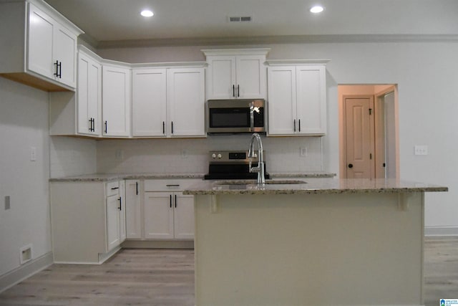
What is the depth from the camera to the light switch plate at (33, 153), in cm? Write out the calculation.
Opposite edges: (33, 146), (33, 161)
True size across the view ≈ 14.2 cm
Size in the image = 161 - 146 = 15 px
Focal length ≈ 290 px
Depth = focal length * true size / size in the image = 290 * 14.2 / 15 = 274.5 cm
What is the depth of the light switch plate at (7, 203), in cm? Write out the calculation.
Opposite edges: (7, 195), (7, 209)
True size across the view ≈ 12.4 cm
Size in the image = 209 - 195 = 14 px
Depth = focal length * true size / size in the image = 290 * 12.4 / 14 = 256.9 cm
